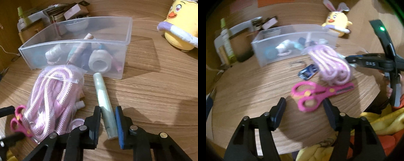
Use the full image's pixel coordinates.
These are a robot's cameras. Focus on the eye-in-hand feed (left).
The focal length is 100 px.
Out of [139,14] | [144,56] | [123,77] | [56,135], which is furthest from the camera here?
[139,14]

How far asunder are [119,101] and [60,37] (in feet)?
1.016

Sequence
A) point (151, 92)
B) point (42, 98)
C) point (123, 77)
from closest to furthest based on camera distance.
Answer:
point (42, 98) < point (151, 92) < point (123, 77)

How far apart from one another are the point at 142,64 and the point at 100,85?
0.107 meters

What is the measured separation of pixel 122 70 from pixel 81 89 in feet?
0.233

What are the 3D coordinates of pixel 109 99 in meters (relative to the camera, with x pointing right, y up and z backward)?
(0.016, -0.029, -0.148)

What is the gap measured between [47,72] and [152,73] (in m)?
0.189

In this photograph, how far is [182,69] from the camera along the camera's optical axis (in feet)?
0.545

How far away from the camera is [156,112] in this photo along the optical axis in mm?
120

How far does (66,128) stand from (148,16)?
42.5cm

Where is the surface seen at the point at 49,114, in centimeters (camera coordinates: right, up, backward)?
(-6.0, -4.0, -10.2)

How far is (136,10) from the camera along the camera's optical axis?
0.281 metres

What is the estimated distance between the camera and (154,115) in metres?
0.118

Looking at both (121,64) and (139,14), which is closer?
(121,64)

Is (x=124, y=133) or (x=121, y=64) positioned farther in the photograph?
(x=121, y=64)

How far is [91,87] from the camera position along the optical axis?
0.552 ft

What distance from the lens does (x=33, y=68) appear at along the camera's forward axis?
23.8 centimetres

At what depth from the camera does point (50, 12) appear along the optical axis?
263mm

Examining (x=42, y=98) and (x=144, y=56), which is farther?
(x=144, y=56)

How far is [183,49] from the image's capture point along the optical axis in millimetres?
199

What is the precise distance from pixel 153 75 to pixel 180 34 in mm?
137

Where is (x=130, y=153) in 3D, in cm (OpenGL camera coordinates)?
(3.7, -8.9, -8.9)

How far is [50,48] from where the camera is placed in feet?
0.509
